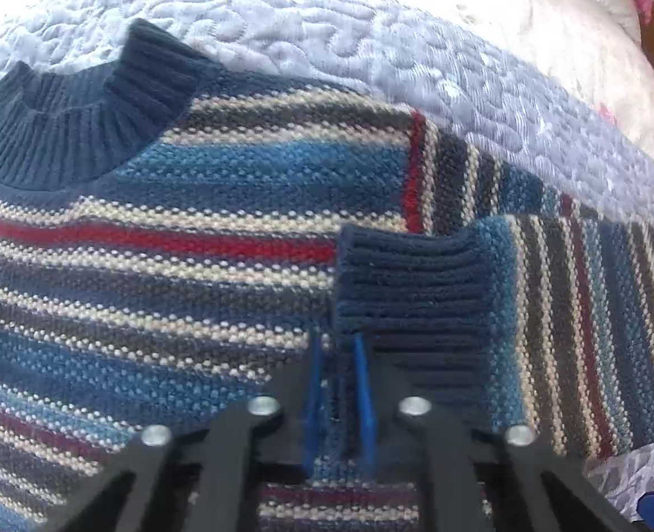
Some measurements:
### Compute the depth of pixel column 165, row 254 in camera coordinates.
From where the picture was taken, pixel column 165, row 254 is about 4.8 inches away.

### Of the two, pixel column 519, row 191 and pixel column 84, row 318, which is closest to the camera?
Weighing pixel column 519, row 191 against pixel column 84, row 318 for camera distance, the nearer is pixel column 84, row 318.

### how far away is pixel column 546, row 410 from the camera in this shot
The z-distance from the camera to pixel column 546, row 410 is 5.2 inches.

